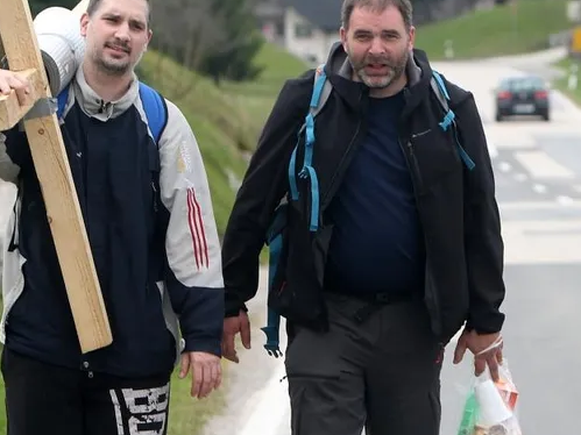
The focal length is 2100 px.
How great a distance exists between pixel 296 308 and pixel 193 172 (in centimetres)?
51

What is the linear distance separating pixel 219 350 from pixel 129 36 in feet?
3.01

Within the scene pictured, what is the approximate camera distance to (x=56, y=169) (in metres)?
5.66

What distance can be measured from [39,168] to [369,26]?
104cm

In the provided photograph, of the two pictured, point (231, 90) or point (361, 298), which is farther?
point (231, 90)

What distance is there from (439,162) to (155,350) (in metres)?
0.98

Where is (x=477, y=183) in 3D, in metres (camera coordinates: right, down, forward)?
(0.55, -0.10, 6.18)

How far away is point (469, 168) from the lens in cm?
617

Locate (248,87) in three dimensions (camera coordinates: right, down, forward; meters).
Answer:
(-1.27, -3.95, 64.40)

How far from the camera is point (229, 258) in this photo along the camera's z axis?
6.16 metres

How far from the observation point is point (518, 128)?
70056 mm

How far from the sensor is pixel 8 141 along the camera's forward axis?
18.9 feet

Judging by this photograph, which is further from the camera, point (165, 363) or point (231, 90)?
point (231, 90)

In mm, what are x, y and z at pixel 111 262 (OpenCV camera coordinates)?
(-493, 124, 5856)

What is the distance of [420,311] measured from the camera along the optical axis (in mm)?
6204

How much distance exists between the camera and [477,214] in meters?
6.20

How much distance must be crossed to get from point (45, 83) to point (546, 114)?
68.7 m

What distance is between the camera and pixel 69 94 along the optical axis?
5.89 meters

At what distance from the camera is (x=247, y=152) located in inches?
1249

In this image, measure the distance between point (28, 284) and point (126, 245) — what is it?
300mm
